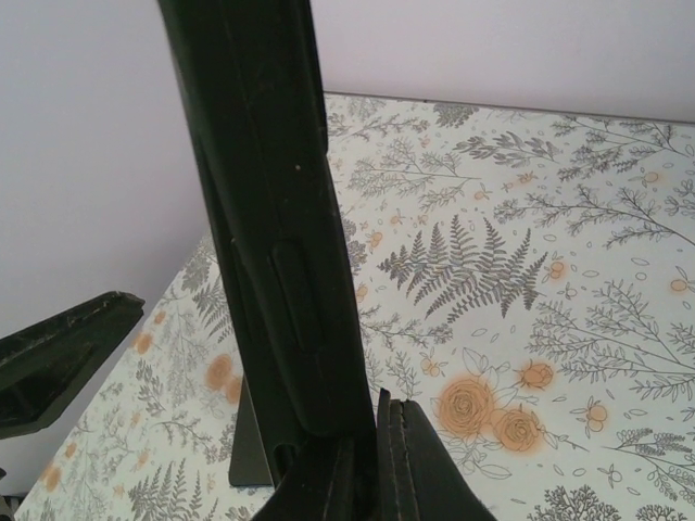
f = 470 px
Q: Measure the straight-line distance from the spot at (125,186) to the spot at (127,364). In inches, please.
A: 9.5 inches
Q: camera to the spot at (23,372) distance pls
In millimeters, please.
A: 133 millimeters
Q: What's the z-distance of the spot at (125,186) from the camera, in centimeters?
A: 64.4 centimeters
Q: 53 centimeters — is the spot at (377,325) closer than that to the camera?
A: Yes
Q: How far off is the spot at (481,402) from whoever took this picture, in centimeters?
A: 33.1 centimeters
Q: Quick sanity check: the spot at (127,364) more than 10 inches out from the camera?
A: Yes
